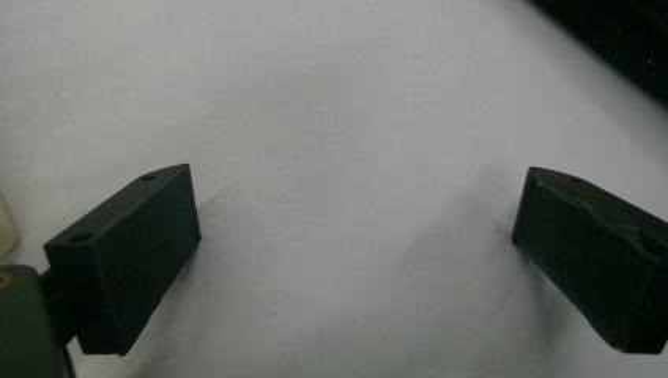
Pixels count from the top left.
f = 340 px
Question: Estimate depth: the spot at pixel (591, 153).
Answer: Approximately 11.0 centimetres

Question: Ranking the spot at pixel (126, 293) and the spot at pixel (85, 174) by distance from the camera, which comes out farther?
Answer: The spot at pixel (85, 174)

Question: As seen in the photo, which lies farther from the camera: the spot at pixel (558, 254) or the spot at pixel (252, 151)?
Answer: The spot at pixel (252, 151)

Question: Say the depth of the spot at pixel (479, 274).
Answer: Approximately 9.4 centimetres

Question: What's the spatial distance between the spot at pixel (479, 274) and the spot at pixel (85, 174)?
Answer: Approximately 11.9 centimetres

